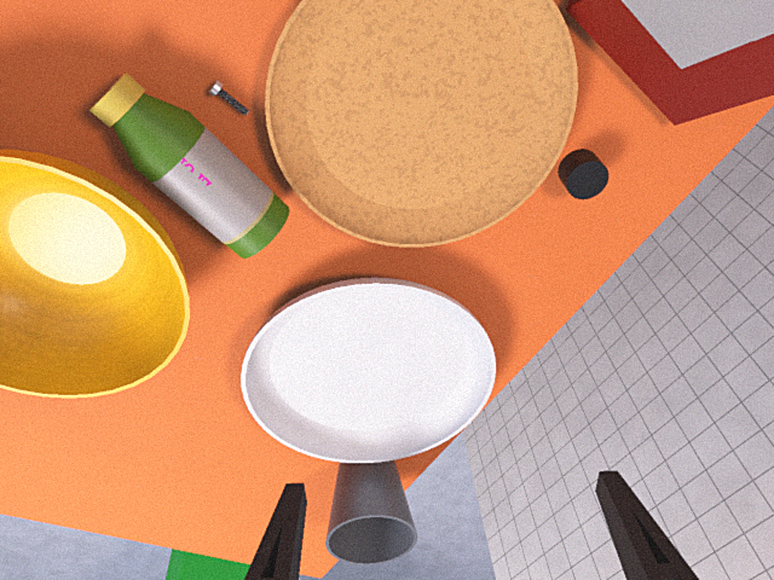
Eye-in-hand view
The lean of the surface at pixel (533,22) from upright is 62°.
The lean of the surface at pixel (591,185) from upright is 90°.
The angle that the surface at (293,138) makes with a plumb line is 61°.
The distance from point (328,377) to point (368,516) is 12.8 centimeters.
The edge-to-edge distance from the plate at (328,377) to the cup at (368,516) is 1.3 centimeters.
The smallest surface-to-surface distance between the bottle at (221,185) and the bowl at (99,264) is 1.4 centimeters.
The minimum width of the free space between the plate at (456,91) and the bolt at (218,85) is 1.5 centimeters.
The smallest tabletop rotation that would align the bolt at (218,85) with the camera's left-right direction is 44°.
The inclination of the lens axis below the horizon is 52°.
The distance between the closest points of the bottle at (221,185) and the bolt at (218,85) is 1.7 centimeters.
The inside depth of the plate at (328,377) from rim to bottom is 2.1 centimeters.
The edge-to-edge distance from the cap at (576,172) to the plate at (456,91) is 1.2 centimeters.
